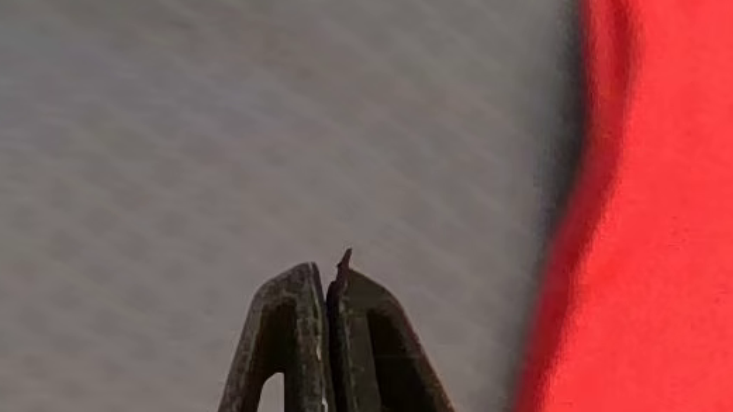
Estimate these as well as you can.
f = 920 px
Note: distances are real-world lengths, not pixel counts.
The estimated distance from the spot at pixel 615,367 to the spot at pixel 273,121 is 83 mm.
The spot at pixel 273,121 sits 171 mm from the camera.
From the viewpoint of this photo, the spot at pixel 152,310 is 164 mm away.
